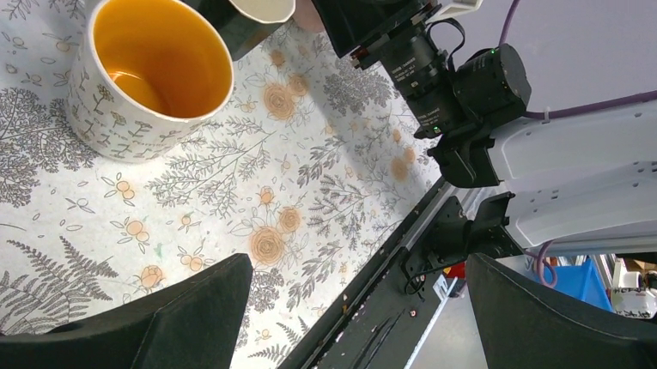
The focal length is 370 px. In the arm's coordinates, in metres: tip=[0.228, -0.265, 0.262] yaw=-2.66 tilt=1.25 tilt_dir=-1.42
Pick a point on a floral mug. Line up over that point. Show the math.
Floral mug: pixel (150, 79)
Where the gripper would land: (164, 280)
Gap right in the image ~ -0.040 m
Gap up in the image ~ 0.172 m
Image right, in the arm's axes = (cos(yaw), sin(yaw)) = (cos(-2.66), sin(-2.66)) = (-0.886, -0.463)
Image up, in the arm's axes = (-sin(yaw), cos(yaw)) = (0.463, -0.886)
Move = gap right * image right + gap up * image up = -0.040 * (-0.886, -0.463) + 0.172 * (0.463, -0.886) = (0.115, -0.134) m
Goal = tip + move = (0.228, -0.265) + (0.115, -0.134) = (0.343, -0.399) m
Length of the move = sqrt(0.115**2 + (-0.134)**2) = 0.177 m
Lined up before moving (within 0.02 m)? 0.177 >= 0.02, so no
